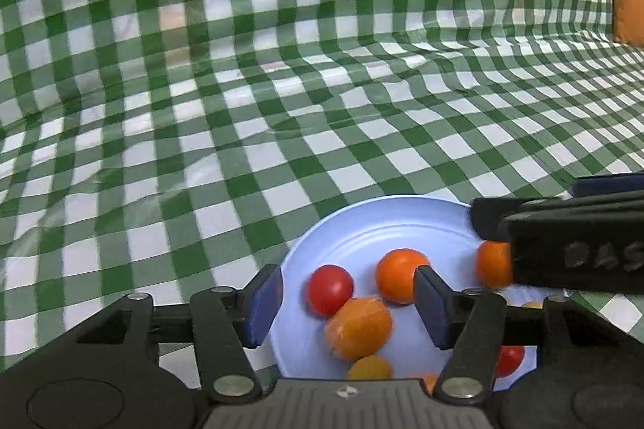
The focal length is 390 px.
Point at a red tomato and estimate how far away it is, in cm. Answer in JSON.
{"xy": [329, 290], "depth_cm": 23.6}
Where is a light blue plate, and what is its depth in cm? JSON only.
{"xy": [360, 227], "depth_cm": 29.1}
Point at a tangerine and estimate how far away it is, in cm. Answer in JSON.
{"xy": [399, 274], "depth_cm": 24.4}
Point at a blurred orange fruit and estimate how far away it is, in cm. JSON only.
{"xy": [359, 326], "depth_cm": 21.2}
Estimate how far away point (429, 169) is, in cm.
36.8
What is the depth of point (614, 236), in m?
0.078
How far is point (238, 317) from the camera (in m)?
0.093
